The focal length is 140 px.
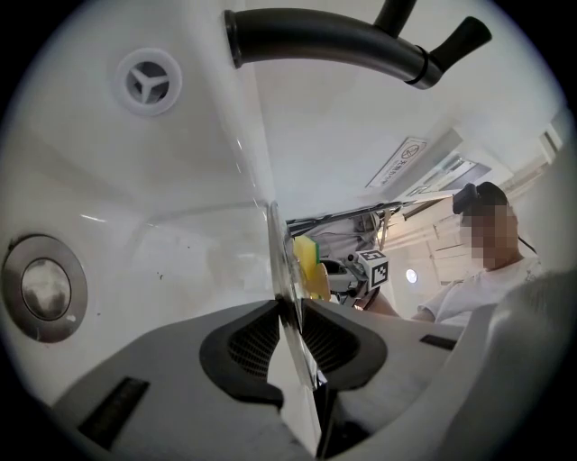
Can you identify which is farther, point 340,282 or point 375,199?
point 375,199

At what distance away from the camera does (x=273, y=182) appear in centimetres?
32.2

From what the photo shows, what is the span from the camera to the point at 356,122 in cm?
19.4

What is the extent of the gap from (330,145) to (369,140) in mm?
94

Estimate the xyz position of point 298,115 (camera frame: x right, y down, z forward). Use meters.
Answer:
(0.015, -0.176, 0.169)

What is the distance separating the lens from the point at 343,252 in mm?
825

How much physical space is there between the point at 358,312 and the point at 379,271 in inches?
9.98

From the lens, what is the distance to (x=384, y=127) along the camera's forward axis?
0.204 meters

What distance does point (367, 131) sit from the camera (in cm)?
21.4

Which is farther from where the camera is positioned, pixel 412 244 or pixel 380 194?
pixel 412 244

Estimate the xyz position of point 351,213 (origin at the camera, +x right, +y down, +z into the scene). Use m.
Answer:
(0.305, -0.085, 0.632)

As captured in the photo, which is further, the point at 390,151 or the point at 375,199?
the point at 375,199

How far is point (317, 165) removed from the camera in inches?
11.72

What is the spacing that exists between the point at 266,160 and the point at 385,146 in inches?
11.41

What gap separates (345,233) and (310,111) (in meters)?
0.758

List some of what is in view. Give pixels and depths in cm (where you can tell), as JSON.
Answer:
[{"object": "lid", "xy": [278, 253], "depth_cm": 12.4}, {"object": "faucet", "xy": [325, 40]}, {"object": "drain plug", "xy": [44, 289]}]

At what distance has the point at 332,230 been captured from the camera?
2.664 feet

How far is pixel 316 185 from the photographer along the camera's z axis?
0.384 meters
